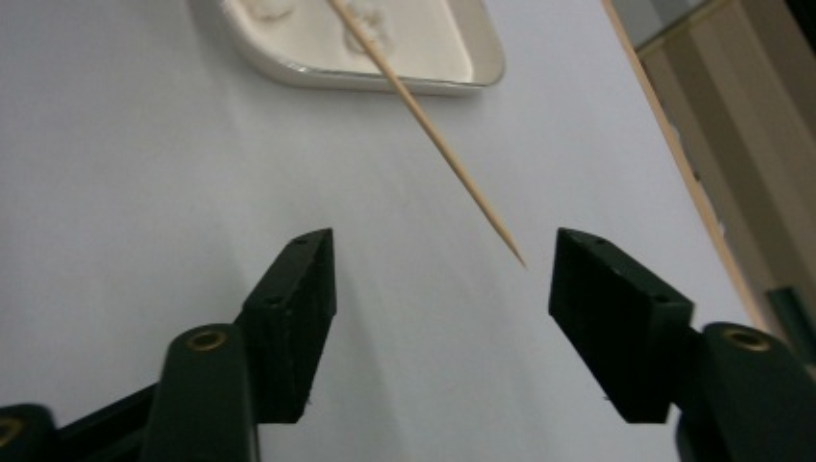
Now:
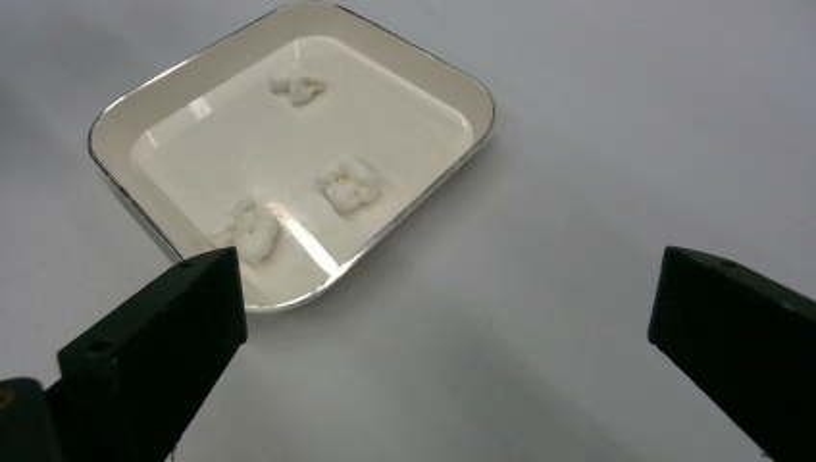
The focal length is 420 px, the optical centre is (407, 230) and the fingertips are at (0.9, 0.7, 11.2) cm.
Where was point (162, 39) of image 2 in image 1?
out of view
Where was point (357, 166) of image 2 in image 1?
[389, 23]
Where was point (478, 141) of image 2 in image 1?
[473, 84]
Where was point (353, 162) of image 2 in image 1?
[388, 18]
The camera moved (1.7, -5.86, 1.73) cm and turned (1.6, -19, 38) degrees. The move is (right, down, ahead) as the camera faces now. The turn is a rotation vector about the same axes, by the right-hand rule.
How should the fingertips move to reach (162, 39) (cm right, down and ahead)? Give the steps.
Same point in image 1: out of view, so can't triangulate
Depth ≈ 25.7 cm
Right of the camera ≈ -15.1 cm
Down from the camera ≈ -11.8 cm
From the fingertips = (right, down, depth) - fingertips = (-15.1, -11.8, 25.7) - (0.9, 0.7, 11.2) = (-16.0, -12.5, 14.5) cm
Would closing now pinch that exact spot? no
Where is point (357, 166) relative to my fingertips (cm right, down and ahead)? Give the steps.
Same point in image 1: (389, 23)
Lens distortion: small
With the camera's turn undone = (389, 23) rotated by (-1.6, 19, -38) degrees = (400, 48)
Parallax in y = 48 - 166 = -118 px
Pixels from centre = 48 - 230 = -182 px
Depth = (focal length × move down - pixels from centre × move ahead) / parallax = (420 × (-5.86) - (-182) × 1.73) / (-118) = (-2461.2 - (-314.86)) / (-118) = -2146.34 / (-118) = 18.2 cm
Right of the camera = (x - centre x) × depth / focal length = (357 - 407) × 18.2 / 420 = -2.2 cm
Down from the camera = (y - centre y) × depth / focal length = (166 - 230) × 18.2 / 420 = -2.8 cm
From the fingertips = (right, down, depth) - fingertips = (-2.2, -2.8, 18.2) - (0.9, 0.7, 11.2) = (-3.1, -3.5, 7.0) cm
Would closing now pinch that exact spot? no
